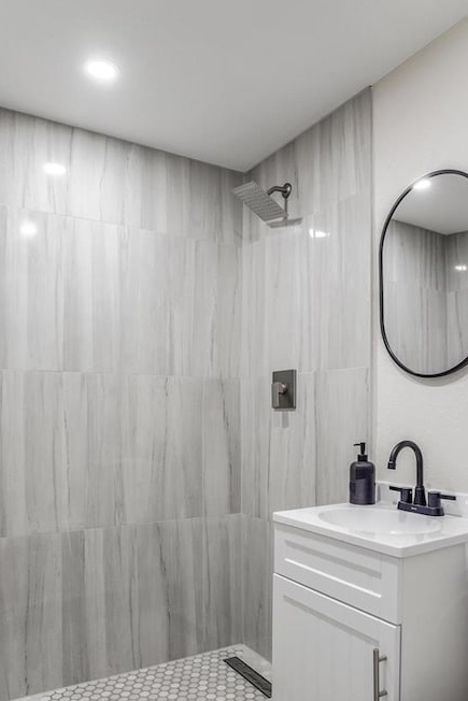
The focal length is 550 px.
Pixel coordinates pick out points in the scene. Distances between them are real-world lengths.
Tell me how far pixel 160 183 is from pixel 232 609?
2.06 metres

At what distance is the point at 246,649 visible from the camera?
2.49 meters

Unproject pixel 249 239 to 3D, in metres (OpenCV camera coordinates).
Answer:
(0.08, -0.55, 2.79)

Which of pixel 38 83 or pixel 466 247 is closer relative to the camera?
pixel 466 247

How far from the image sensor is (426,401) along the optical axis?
1.78m

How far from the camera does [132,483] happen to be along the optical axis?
94.9 inches

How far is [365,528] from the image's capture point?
5.60ft

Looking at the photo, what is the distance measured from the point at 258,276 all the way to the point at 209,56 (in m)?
0.98

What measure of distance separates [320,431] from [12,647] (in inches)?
58.6

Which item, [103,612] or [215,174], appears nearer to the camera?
[103,612]

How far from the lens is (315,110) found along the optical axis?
2.29 metres

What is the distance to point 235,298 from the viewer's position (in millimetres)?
2772

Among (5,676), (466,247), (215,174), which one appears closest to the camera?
(466,247)

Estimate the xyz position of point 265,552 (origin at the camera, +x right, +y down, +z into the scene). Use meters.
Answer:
(0.14, 0.93, 2.45)

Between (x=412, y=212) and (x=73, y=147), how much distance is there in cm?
145

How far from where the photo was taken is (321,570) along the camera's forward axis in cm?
151

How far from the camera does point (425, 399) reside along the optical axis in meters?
1.78

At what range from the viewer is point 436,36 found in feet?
6.09

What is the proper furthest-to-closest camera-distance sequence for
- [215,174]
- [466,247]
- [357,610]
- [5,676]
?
[215,174] > [5,676] > [466,247] > [357,610]

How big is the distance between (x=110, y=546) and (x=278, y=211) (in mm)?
1630

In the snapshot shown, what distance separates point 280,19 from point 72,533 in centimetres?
203

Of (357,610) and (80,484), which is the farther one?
(80,484)

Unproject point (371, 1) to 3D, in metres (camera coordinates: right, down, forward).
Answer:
(0.41, -1.03, 1.72)
